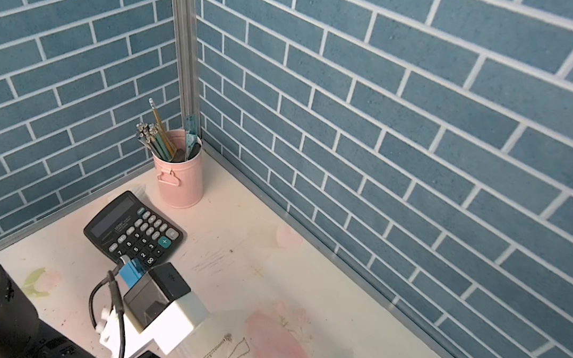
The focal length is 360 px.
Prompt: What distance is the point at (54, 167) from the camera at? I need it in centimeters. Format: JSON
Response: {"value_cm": 63.4}

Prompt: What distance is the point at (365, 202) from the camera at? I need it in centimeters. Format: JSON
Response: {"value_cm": 59.9}

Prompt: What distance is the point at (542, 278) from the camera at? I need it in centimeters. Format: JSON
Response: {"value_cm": 46.7}

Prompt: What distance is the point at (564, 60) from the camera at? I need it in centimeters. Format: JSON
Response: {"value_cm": 37.4}

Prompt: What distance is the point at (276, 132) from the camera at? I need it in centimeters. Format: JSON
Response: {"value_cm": 67.2}

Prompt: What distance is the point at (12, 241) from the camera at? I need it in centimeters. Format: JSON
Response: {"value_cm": 60.3}

